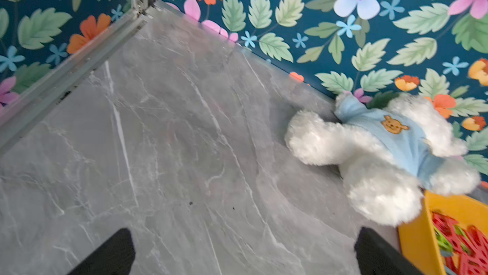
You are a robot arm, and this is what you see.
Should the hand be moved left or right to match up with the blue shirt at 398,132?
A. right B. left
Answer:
A
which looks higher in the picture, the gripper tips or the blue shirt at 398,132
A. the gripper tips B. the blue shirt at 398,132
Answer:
B
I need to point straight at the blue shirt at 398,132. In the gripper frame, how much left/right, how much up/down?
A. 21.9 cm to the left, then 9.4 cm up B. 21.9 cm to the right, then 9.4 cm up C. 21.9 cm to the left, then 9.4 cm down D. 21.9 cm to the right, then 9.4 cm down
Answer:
D
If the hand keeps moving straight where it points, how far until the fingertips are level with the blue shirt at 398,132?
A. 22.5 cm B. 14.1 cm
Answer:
A
